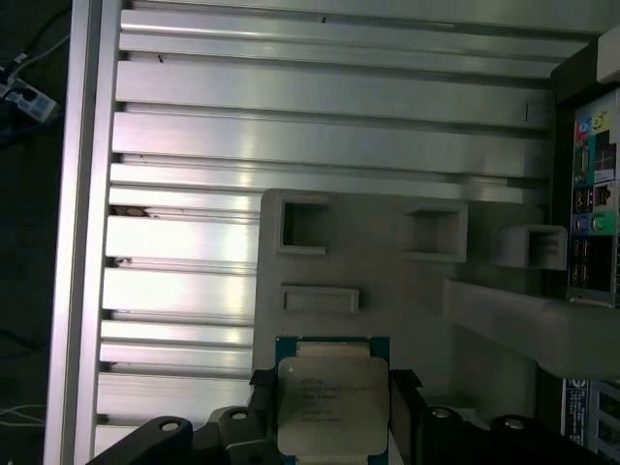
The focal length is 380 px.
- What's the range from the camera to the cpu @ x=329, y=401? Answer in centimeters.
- ~14.2cm
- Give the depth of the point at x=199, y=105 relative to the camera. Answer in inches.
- ~11.4in
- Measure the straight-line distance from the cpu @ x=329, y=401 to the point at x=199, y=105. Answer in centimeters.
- ~23.8cm
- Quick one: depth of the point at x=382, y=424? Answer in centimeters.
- ~14.3cm
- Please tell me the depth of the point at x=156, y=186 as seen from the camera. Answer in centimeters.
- ~29.1cm
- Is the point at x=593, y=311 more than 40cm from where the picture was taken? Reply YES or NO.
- NO
